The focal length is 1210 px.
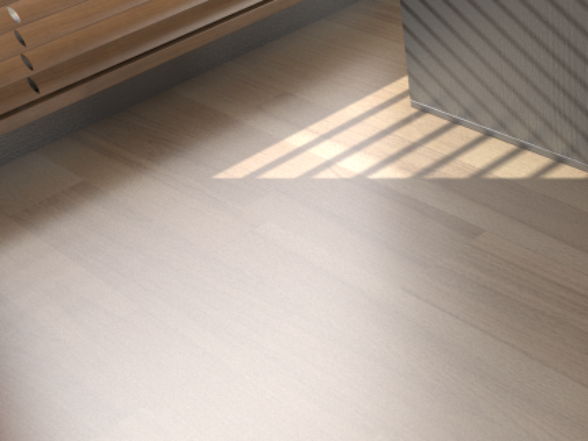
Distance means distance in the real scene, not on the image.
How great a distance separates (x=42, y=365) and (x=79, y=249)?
22 cm

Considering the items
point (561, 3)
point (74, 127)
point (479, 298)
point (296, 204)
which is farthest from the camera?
point (74, 127)

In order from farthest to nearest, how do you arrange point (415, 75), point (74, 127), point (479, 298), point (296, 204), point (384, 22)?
point (384, 22) → point (74, 127) → point (415, 75) → point (296, 204) → point (479, 298)

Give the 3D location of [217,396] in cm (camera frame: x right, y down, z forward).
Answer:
(-8, 18, 121)

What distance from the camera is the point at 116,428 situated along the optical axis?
3.93 ft

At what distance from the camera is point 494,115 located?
156 centimetres

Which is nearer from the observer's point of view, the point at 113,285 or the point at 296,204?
the point at 113,285

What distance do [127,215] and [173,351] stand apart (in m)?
0.31

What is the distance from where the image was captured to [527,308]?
126cm

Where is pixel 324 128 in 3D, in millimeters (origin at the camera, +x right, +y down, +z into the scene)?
(43, -127, 1667)

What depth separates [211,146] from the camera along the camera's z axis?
1670 mm

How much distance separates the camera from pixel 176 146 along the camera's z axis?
1.68m

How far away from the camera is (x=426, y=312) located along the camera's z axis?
128cm

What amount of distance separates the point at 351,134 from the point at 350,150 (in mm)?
46

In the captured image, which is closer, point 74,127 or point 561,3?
point 561,3

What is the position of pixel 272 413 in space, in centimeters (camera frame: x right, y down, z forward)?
(-2, 19, 118)

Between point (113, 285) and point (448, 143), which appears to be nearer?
point (113, 285)

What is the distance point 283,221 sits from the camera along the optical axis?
4.85ft

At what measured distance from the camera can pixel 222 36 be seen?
182 centimetres

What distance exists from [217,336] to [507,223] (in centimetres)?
37

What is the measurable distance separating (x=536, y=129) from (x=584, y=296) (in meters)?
0.31

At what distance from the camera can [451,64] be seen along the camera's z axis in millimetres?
1578

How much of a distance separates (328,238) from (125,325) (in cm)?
26
